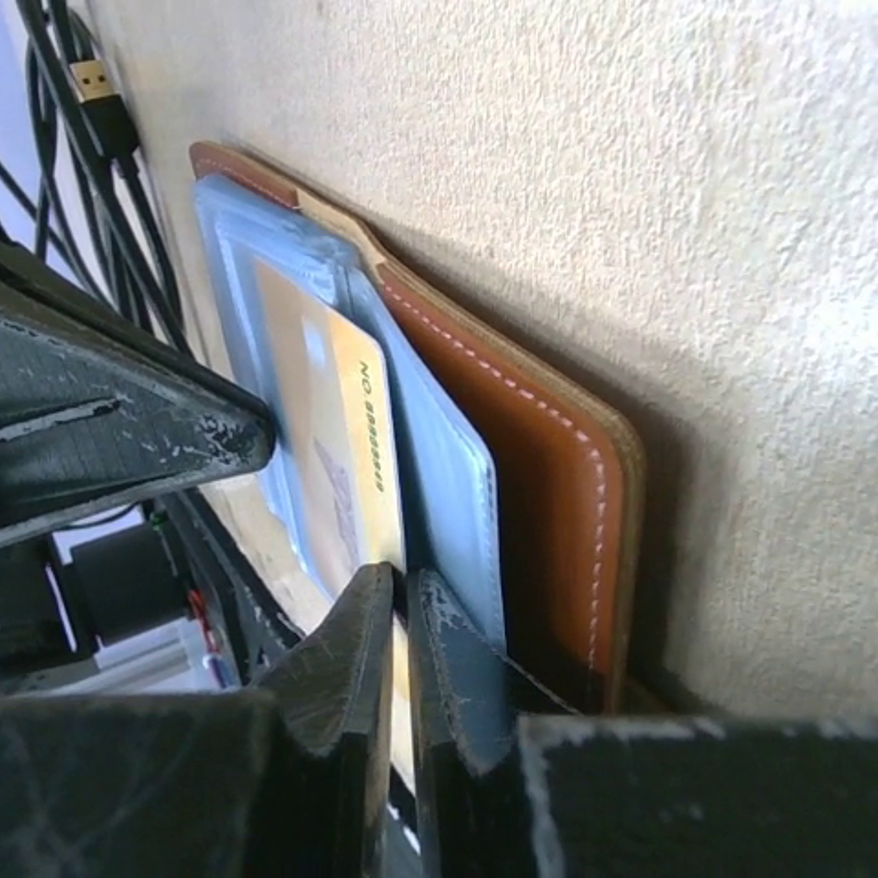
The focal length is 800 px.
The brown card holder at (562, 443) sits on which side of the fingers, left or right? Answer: right
